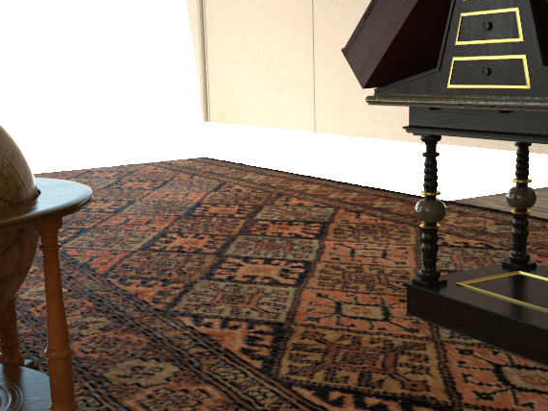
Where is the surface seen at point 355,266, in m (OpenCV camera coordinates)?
(0.54, 0.41, 5.69)

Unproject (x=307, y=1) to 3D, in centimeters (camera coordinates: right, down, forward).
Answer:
(61, -376, 1602)

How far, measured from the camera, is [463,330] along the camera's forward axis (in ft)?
13.9

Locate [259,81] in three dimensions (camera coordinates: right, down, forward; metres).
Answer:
(-0.31, -2.58, 17.87)

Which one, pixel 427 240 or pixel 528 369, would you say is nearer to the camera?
pixel 528 369

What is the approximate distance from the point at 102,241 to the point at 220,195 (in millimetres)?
2352

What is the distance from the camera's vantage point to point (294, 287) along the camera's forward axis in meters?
5.20

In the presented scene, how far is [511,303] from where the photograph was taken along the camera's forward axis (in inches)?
163

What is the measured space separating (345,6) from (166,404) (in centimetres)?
1228

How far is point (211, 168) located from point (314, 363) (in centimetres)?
741

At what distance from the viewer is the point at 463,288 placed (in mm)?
4442

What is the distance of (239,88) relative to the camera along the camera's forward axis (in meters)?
18.7

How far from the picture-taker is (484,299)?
4.25m

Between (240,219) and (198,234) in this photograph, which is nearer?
(198,234)

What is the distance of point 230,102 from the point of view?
19104 mm

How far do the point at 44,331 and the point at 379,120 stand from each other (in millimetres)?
10588

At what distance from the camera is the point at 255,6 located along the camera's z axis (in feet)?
58.0

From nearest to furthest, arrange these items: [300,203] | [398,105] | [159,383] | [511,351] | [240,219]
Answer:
1. [159,383]
2. [511,351]
3. [398,105]
4. [240,219]
5. [300,203]

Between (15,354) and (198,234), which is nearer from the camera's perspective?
(15,354)

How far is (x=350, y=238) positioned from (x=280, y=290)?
1543 mm

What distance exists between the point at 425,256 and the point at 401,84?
0.91m

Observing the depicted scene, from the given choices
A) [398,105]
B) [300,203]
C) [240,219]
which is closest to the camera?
[398,105]

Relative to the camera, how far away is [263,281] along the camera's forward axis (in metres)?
5.36
